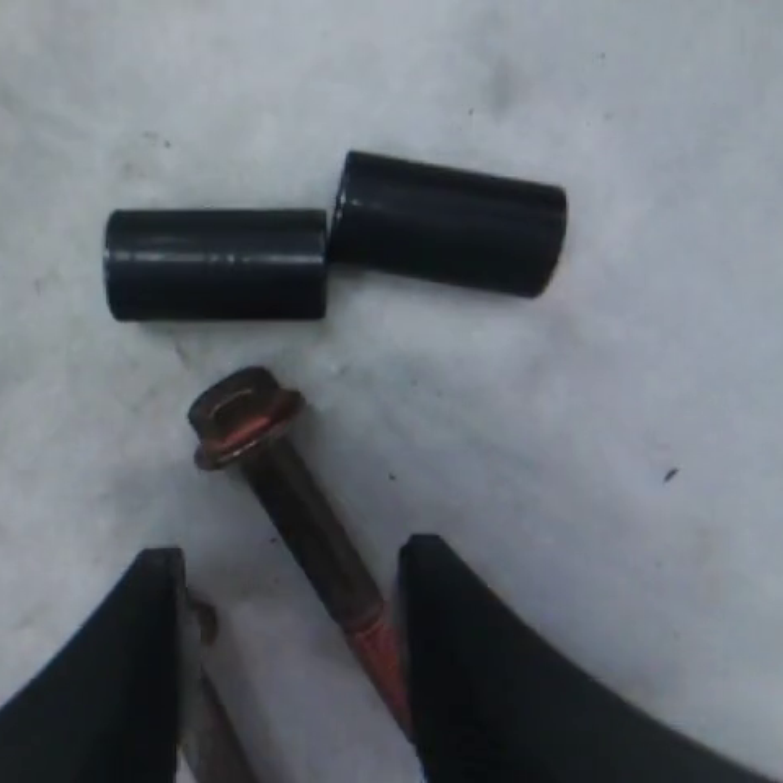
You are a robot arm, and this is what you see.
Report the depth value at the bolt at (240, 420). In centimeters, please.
11.8 cm

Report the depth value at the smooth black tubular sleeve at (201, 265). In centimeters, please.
11.1 cm

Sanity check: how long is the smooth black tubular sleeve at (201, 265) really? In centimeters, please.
3.1 cm

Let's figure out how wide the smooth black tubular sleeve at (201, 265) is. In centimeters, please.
1.5 cm

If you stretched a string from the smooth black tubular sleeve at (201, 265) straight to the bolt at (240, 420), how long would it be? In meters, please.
0.024 m

